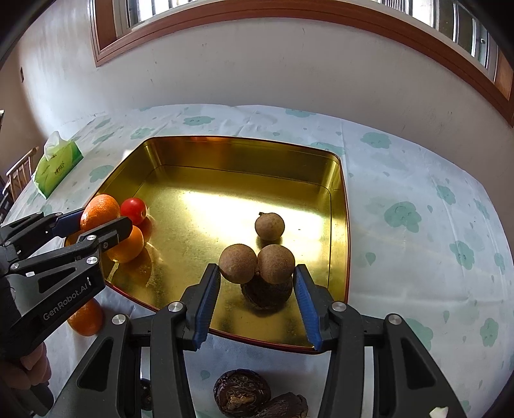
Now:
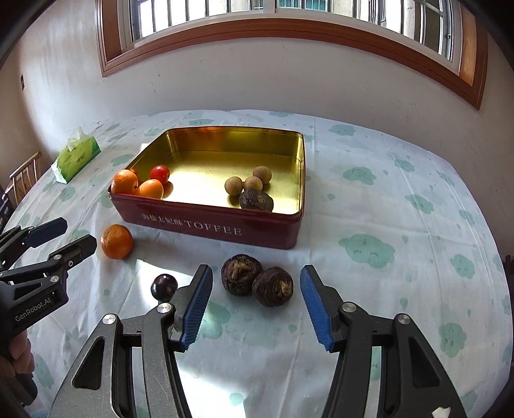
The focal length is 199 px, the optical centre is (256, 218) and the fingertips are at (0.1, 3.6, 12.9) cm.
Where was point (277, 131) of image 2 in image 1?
[301, 148]
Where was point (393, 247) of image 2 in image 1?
[432, 330]
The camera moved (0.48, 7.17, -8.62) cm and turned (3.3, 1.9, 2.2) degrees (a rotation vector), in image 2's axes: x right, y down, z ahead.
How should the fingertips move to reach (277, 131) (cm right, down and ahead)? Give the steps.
Same point in image 1: (301, 148)
Lens distortion: too large to triangulate
Depth ~ 28.1 cm
Right of the camera ~ 3.3 cm
Down from the camera ~ -13.3 cm
Offset = (right, down, depth) - fingertips = (3.3, -13.3, 28.1) - (0.1, 3.6, 12.9) = (3.2, -16.9, 15.2) cm
Would the fingertips close on that exact spot? no
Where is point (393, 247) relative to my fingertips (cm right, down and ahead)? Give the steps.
Same point in image 1: (432, 330)
Lens distortion: too large to triangulate
Depth ~ 19.4 cm
Right of the camera ~ 16.4 cm
Down from the camera ~ 3.5 cm
Offset = (right, down, depth) - fingertips = (16.4, 3.5, 19.4) - (0.1, 3.6, 12.9) = (16.3, -0.1, 6.5) cm
Would the fingertips close on that exact spot? no
